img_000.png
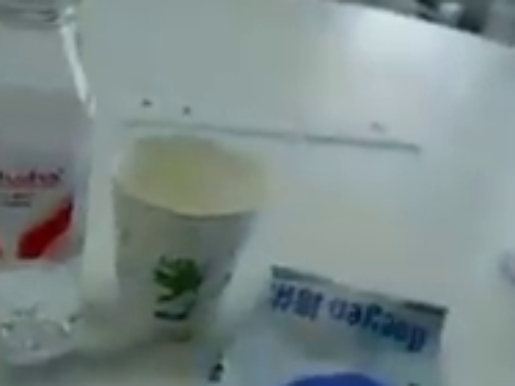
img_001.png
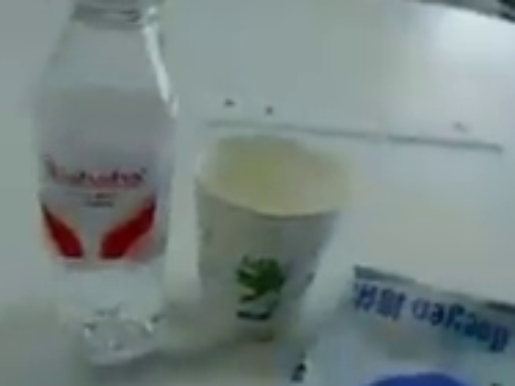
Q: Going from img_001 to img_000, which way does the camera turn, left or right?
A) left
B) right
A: B
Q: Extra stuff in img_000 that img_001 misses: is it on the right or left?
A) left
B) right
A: B
